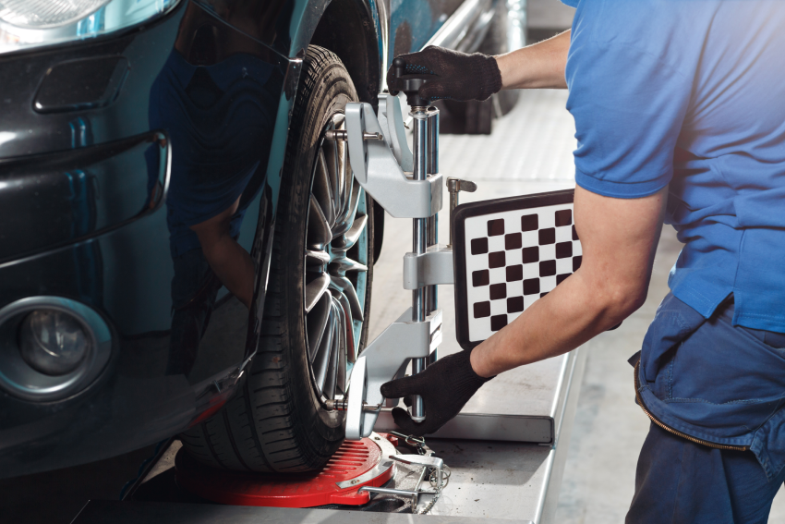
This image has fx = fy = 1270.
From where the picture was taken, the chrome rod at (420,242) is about 6.4 ft away.
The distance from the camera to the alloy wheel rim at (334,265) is 7.1 ft.
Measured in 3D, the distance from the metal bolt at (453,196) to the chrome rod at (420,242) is 0.3 ft.
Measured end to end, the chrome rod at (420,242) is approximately 1.5 ft.
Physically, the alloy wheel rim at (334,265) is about 1.5 ft in length.
